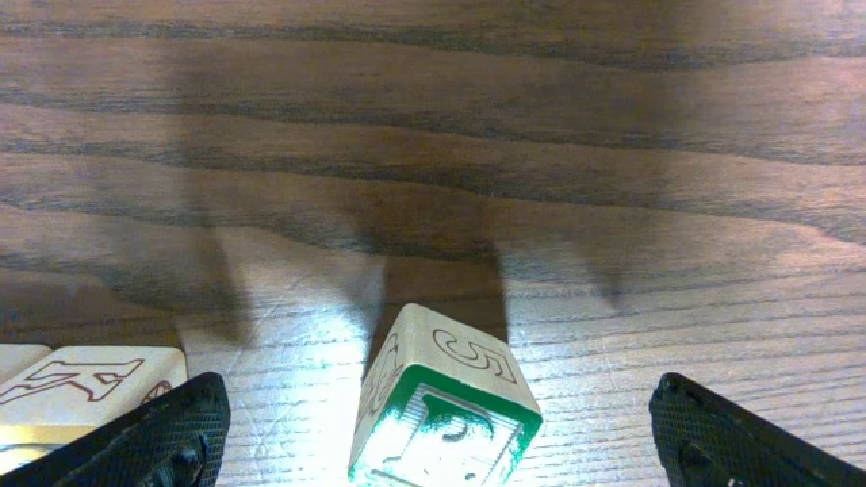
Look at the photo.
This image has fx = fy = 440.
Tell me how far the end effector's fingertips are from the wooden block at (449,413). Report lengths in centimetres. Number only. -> 1.3
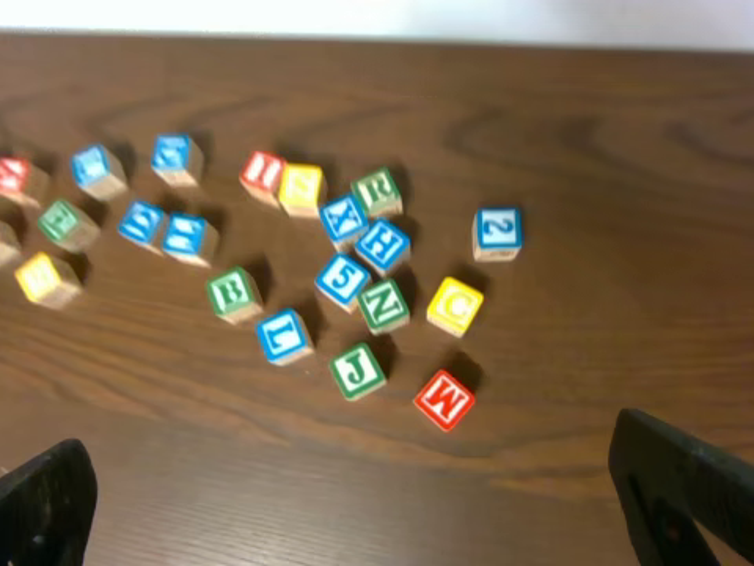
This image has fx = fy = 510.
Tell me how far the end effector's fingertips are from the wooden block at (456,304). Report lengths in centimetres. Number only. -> 27.2
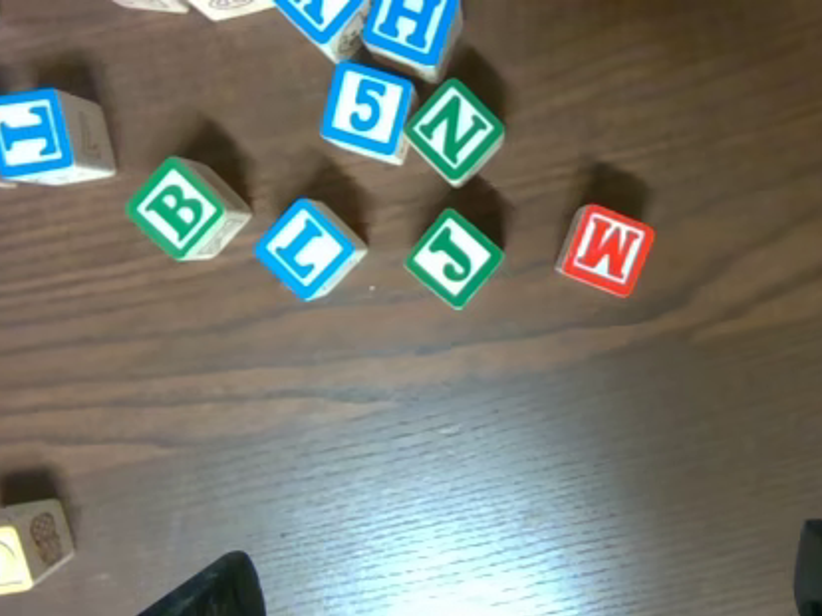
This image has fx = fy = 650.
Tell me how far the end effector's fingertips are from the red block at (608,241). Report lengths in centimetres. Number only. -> 18.8
